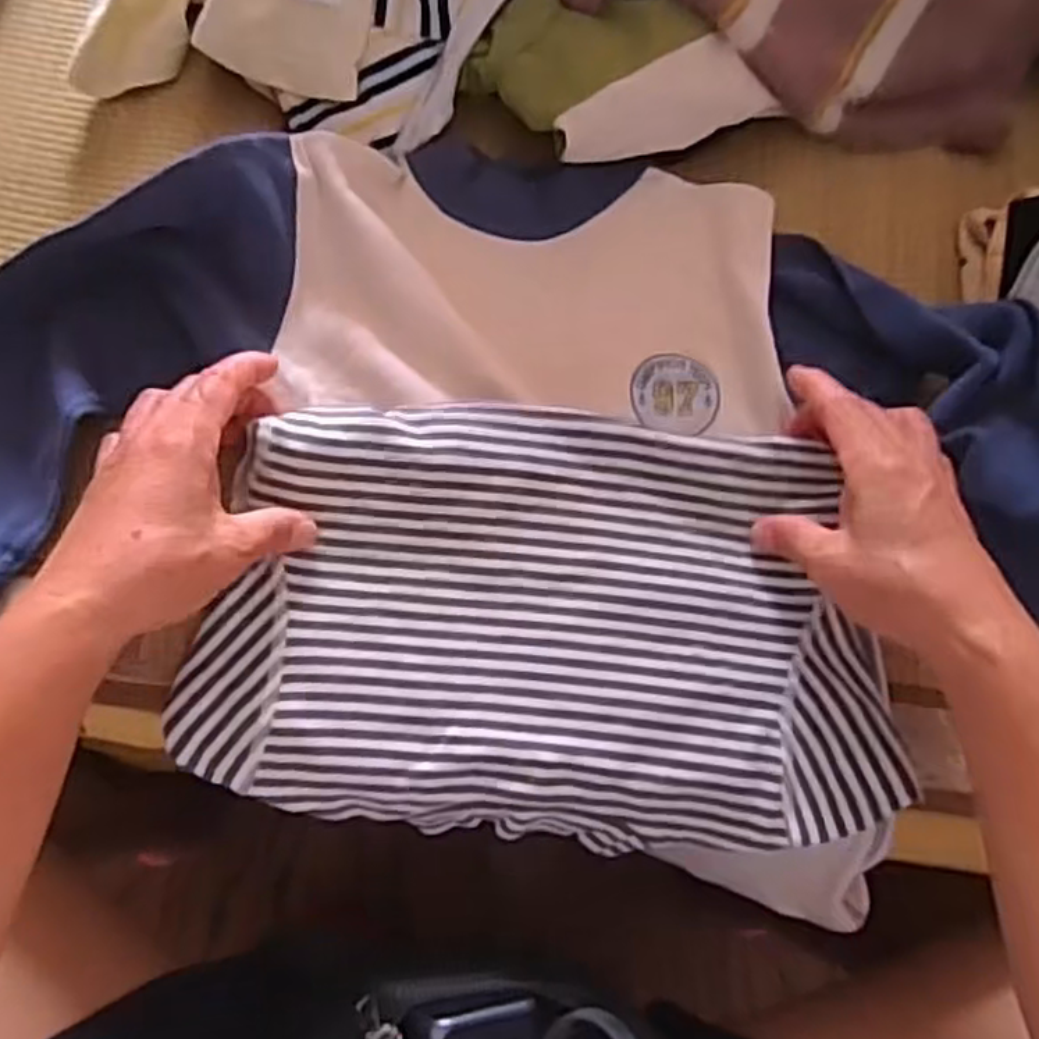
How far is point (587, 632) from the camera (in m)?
0.438
